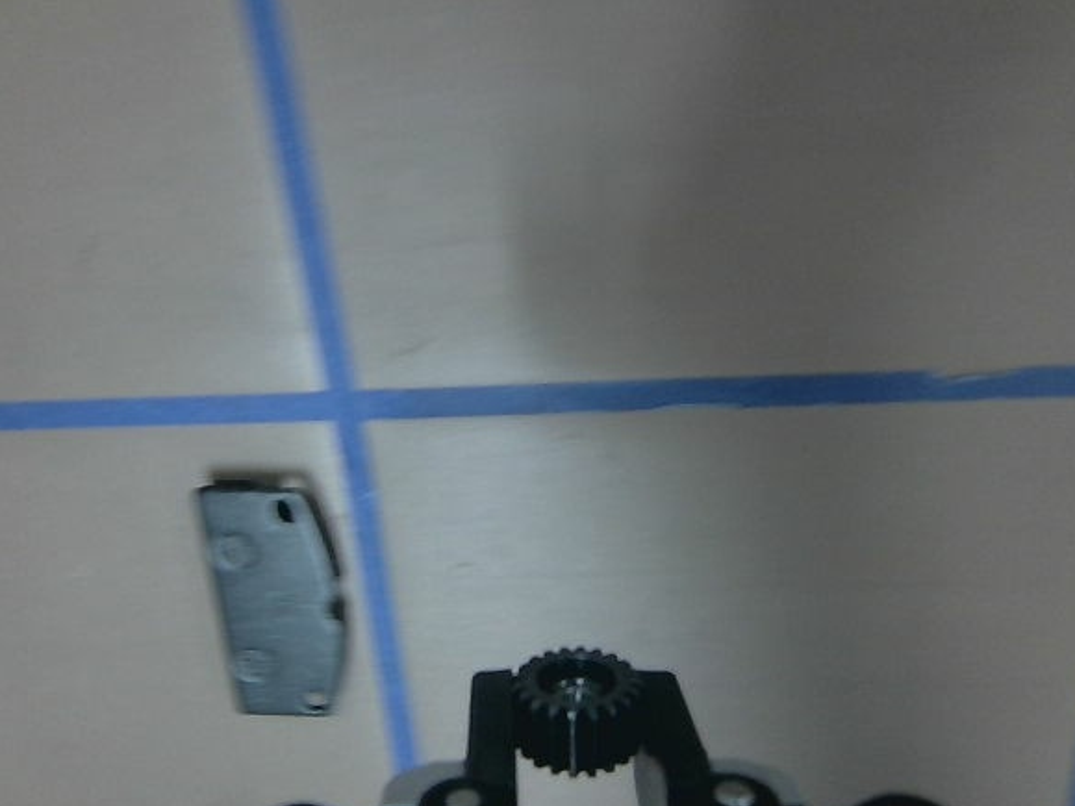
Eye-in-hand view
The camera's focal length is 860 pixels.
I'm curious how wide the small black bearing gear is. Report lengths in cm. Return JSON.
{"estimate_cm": 2.1}

